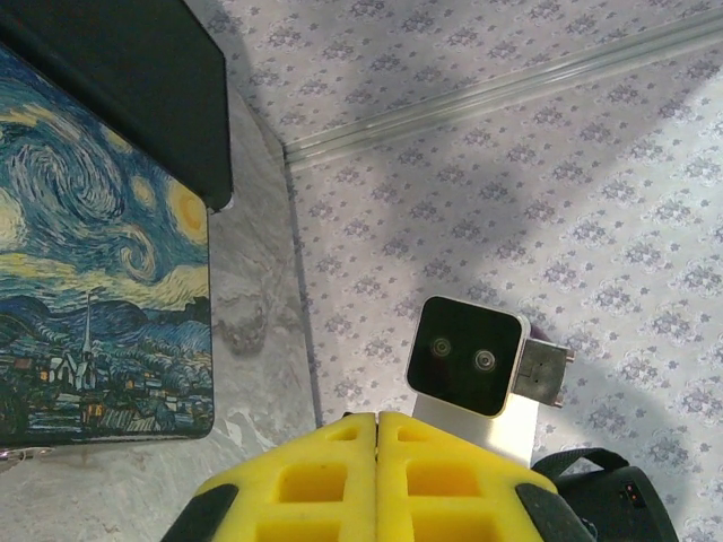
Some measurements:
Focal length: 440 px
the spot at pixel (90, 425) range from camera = 201 mm
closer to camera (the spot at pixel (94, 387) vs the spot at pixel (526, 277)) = the spot at pixel (94, 387)
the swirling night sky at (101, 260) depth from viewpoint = 230 mm
